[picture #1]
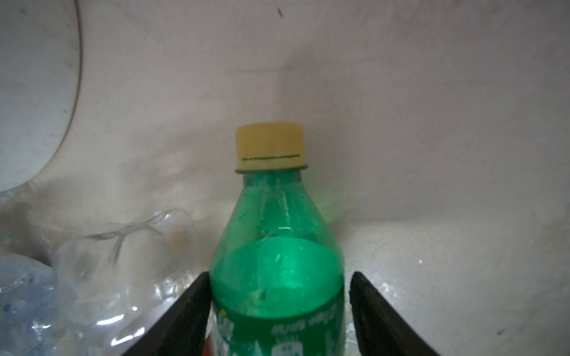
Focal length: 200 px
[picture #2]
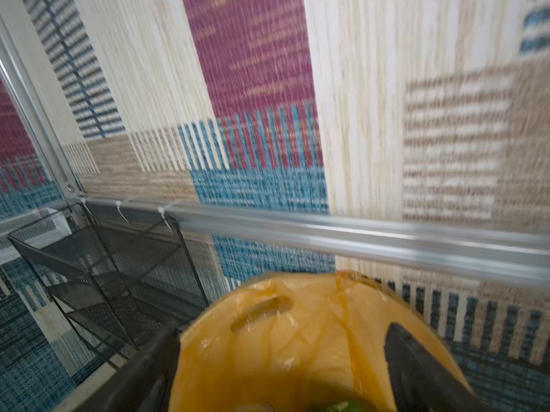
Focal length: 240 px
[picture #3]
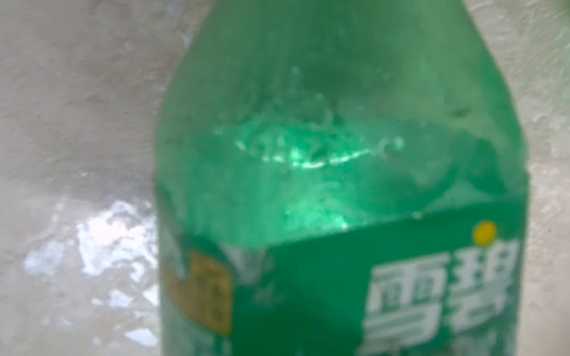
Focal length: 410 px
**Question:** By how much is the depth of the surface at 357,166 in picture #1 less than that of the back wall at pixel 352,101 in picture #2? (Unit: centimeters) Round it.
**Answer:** 9 cm

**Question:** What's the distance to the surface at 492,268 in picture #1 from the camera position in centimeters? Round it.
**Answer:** 11 cm

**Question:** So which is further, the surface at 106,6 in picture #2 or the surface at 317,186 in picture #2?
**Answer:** the surface at 106,6 in picture #2

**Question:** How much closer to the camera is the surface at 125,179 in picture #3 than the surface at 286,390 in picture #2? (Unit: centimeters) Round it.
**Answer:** 21 cm

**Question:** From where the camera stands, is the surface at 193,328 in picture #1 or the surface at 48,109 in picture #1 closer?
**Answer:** the surface at 193,328 in picture #1

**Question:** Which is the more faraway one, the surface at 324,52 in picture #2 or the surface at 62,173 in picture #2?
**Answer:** the surface at 62,173 in picture #2

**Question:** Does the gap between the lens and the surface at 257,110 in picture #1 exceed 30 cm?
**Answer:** no

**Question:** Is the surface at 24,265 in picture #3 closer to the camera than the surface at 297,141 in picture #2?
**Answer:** yes

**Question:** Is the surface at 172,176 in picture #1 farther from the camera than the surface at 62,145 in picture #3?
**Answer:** yes

